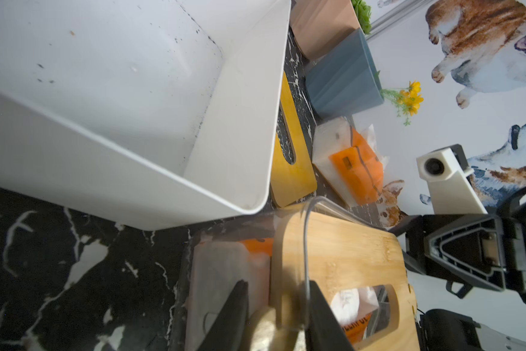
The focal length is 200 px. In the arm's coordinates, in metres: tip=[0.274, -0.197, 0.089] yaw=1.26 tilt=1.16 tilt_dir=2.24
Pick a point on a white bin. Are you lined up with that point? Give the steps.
White bin: at (138, 89)
Spot straight below the gripper: (277, 291)
Offset right in the picture ≈ -0.059 m
Offset up in the picture ≈ 0.122 m
Picture right, in the arm's axes = (cos(yaw), sin(yaw)) = (cos(1.26), sin(1.26)) = (0.306, 0.952)
Picture up, in the arm's axes = (-sin(yaw), cos(yaw)) = (-0.952, 0.306)
Move = offset right · picture right + offset up · picture up = -0.059 · (0.306, 0.952) + 0.122 · (-0.952, 0.306) = (-0.134, -0.019) m
Goal = tip + move = (0.274, -0.197) + (-0.134, -0.019) = (0.140, -0.216) m
Length of the move = √((-0.134)² + (-0.019)²) = 0.135 m
Lined up (within 0.02 m)? 0.135 ≥ 0.02, so no
